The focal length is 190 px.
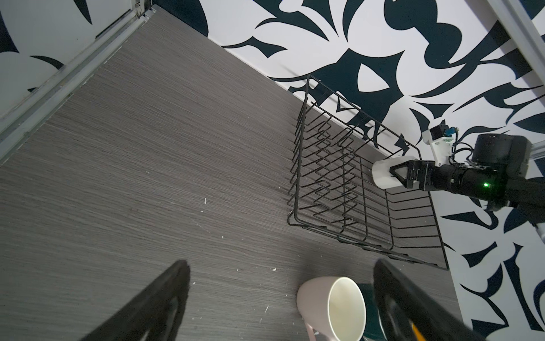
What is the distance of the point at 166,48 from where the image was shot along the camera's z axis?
42.2cm

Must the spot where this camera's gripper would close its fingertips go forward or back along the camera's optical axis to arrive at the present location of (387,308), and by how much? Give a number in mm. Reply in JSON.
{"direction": "back", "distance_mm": 20}

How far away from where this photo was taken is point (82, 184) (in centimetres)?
27.0

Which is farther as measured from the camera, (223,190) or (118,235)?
(223,190)

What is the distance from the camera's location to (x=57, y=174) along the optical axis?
0.859 ft

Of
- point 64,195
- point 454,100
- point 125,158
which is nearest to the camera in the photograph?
point 64,195

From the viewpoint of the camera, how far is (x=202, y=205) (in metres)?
0.340

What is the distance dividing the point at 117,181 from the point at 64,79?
210mm

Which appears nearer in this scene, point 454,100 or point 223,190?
point 223,190

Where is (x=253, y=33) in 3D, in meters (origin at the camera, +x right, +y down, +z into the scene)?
(-0.069, -0.320, 0.501)

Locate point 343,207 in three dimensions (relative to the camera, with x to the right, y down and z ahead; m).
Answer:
(0.175, 0.113, 0.516)

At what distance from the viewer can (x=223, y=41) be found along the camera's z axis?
1.729ft

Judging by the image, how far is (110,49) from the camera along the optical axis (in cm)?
37.1

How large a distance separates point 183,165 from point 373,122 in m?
0.624

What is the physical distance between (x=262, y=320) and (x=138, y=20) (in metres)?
0.630

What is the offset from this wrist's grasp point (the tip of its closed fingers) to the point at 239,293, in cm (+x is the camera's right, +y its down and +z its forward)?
(-6.7, 15.4, 22.5)

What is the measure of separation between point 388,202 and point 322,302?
0.460 meters

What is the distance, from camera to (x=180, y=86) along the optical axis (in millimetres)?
405

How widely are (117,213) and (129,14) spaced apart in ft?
1.494

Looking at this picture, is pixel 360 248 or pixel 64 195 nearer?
pixel 64 195

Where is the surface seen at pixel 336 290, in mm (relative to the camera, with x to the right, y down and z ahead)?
(102, 214, 342)

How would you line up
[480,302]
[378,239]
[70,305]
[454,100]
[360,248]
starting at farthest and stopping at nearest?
[480,302] > [454,100] > [378,239] > [360,248] > [70,305]

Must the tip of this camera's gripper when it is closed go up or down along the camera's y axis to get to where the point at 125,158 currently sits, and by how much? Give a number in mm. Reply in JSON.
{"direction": "up", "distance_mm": 58}

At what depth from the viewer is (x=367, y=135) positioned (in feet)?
2.385

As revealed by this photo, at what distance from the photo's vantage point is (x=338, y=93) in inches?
23.85

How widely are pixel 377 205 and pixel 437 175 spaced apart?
19.3 cm

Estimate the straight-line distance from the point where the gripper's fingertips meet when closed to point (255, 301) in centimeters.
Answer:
29.3
